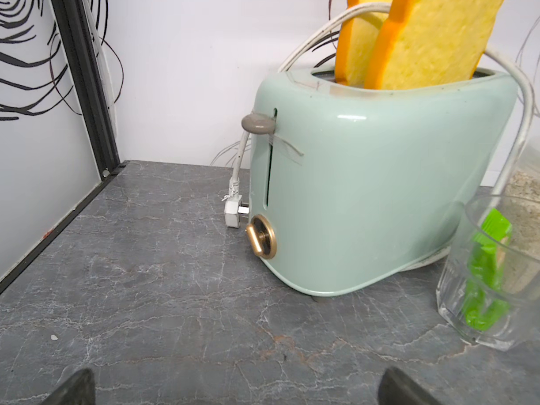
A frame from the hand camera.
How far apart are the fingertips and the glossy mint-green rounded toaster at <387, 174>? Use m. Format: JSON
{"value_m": 0.169}
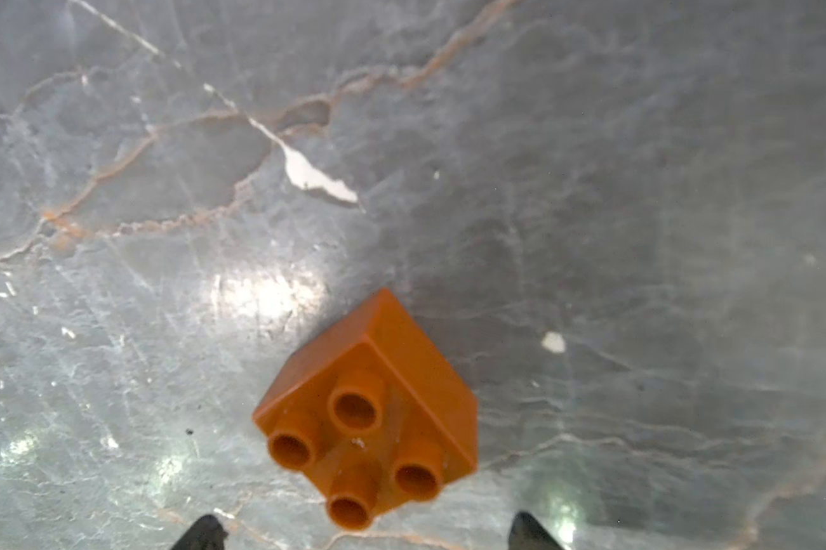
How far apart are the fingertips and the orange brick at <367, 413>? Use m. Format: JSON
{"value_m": 0.037}
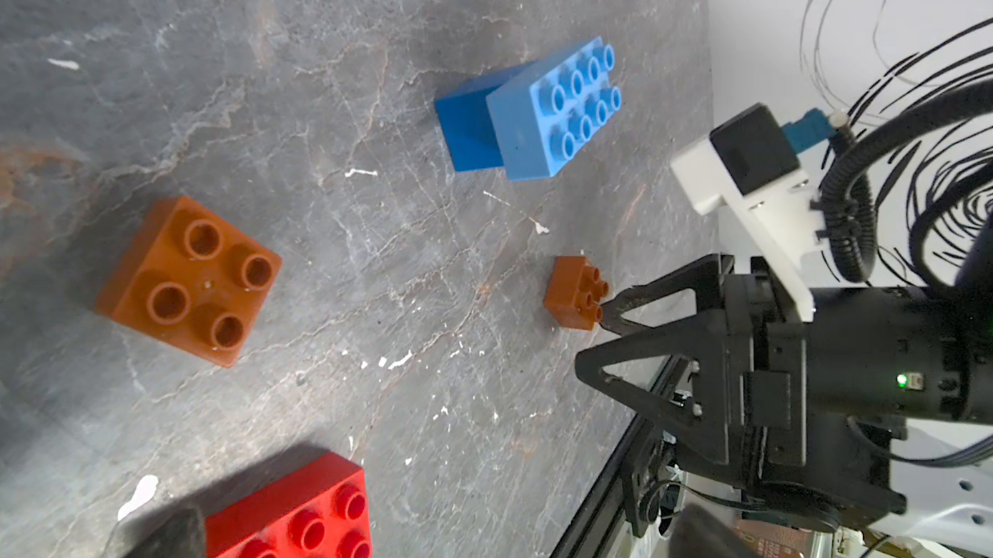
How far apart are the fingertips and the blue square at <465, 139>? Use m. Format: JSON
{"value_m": 0.152}
